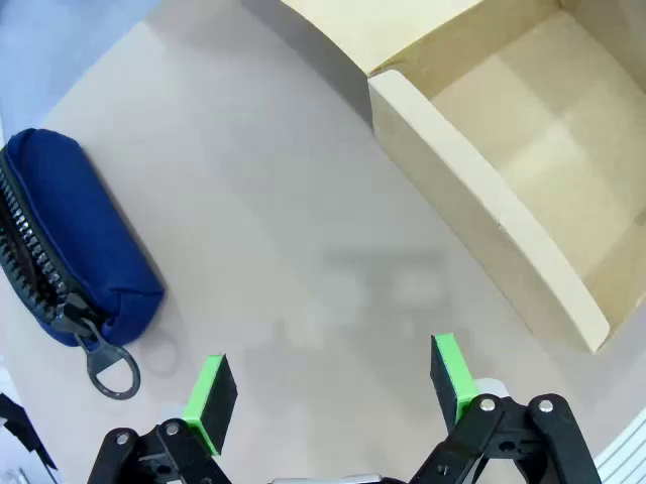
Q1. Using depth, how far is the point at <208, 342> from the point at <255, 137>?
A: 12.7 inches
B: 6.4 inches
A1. B

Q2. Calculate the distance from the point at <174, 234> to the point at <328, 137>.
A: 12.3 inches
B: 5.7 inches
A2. B

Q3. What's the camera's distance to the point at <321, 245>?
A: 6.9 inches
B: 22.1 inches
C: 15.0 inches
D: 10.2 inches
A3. D

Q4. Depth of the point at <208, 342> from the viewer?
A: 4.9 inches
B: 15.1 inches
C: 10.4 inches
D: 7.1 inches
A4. C

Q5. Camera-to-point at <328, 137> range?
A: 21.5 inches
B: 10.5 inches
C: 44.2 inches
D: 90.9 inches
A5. B

